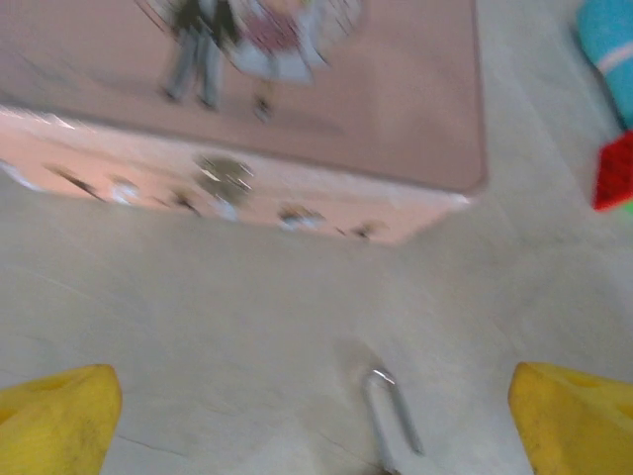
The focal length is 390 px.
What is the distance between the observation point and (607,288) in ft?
0.943

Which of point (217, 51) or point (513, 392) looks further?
point (217, 51)

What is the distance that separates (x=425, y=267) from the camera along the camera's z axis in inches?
10.17

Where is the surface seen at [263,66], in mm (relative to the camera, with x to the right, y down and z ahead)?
(-21, -78, 175)

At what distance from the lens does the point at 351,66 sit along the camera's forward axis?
0.185 metres

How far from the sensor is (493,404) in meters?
0.240

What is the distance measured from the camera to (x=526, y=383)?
87 mm

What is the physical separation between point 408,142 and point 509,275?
0.150m

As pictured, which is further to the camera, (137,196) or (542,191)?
(542,191)

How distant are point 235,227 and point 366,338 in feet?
0.342

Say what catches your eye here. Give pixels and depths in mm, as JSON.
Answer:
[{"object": "teal tube", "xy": [608, 45], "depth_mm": 335}, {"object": "pale desk", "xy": [198, 307], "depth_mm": 219}, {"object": "padlock", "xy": [379, 377], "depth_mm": 229}, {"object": "blurred pink tin", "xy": [396, 109], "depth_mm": 183}]

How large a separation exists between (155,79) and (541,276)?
0.275 metres

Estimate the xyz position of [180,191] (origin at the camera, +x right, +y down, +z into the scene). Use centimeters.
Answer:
(-6.8, -2.5, 20.4)

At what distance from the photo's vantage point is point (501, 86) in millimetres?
327

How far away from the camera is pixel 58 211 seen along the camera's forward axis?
0.217 meters

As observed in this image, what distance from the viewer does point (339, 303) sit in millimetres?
238

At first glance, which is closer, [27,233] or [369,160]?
[369,160]

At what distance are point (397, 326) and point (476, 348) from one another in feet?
0.184
